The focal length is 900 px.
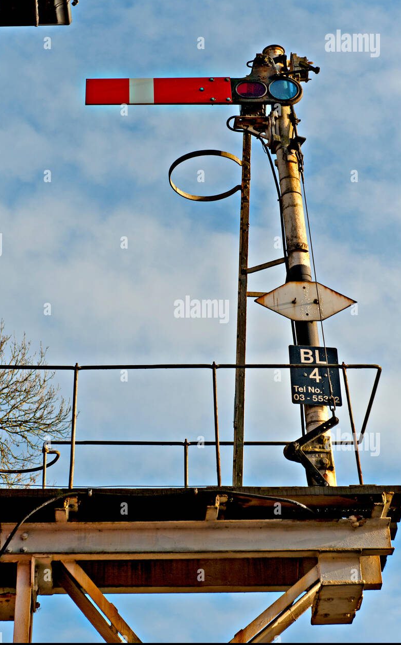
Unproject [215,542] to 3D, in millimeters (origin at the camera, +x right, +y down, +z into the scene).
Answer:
(134, 1953, 7918)

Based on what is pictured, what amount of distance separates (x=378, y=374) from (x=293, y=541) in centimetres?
195

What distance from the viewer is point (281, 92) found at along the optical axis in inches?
491

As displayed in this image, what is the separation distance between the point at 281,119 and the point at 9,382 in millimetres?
8943

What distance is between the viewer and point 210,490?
778 cm

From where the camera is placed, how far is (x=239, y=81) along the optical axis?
12.6 m

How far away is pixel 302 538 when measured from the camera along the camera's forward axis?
7.94 meters

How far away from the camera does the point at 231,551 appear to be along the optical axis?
310 inches

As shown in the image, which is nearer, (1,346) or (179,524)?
(179,524)

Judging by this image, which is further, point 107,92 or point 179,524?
point 107,92

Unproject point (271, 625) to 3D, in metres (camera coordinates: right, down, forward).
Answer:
(0.61, 2.60, 7.66)

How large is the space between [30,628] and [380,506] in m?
3.19

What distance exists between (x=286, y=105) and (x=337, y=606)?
7.03 m

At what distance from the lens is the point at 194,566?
8316 millimetres

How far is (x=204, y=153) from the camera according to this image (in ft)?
39.8

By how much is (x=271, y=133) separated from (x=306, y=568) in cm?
623

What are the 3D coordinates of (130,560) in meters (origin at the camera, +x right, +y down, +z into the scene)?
(-0.63, 2.13, 8.01)

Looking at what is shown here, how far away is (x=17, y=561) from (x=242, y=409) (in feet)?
12.5

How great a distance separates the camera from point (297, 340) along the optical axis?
10.2 metres

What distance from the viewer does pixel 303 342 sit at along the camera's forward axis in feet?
33.0
